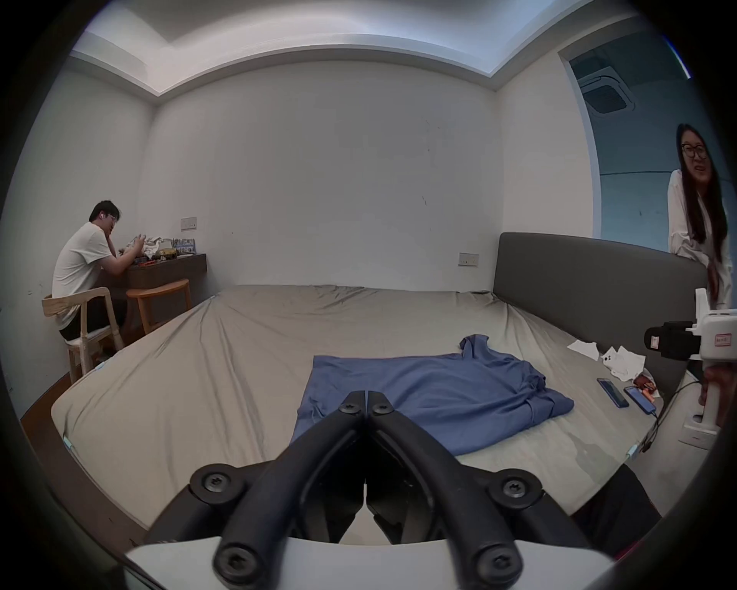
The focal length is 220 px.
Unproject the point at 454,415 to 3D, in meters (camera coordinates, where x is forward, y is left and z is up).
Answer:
(0.415, -0.190, -0.264)

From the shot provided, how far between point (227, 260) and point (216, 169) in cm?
71.9

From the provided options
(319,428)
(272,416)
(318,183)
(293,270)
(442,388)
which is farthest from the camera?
(293,270)

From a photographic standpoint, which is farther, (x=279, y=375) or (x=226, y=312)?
(x=226, y=312)

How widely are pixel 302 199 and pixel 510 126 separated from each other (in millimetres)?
1726

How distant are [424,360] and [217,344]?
0.693 metres

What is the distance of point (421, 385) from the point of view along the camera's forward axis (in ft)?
1.731

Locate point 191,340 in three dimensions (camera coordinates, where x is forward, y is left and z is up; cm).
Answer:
(61.2, 64.4, -16.2)

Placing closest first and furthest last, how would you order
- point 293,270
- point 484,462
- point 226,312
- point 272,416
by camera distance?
point 484,462 → point 272,416 → point 226,312 → point 293,270

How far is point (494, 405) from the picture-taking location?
0.429 m

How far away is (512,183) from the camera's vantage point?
4.225 ft

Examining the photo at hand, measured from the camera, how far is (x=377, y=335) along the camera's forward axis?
807 mm

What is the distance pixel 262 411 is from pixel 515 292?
1545 mm

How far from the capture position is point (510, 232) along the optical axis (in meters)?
1.321

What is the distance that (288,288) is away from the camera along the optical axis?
1384 millimetres

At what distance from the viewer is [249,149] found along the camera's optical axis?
118.5 cm

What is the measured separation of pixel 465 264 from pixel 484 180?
2.255 ft

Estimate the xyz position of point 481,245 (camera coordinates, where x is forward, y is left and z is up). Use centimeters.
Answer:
(151.1, -86.3, 38.8)

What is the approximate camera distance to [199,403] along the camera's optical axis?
36.2 centimetres

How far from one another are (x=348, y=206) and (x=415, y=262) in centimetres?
60.2

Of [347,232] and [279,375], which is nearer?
[279,375]

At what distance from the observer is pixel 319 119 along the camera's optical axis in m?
1.182

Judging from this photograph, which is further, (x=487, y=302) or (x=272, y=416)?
(x=487, y=302)
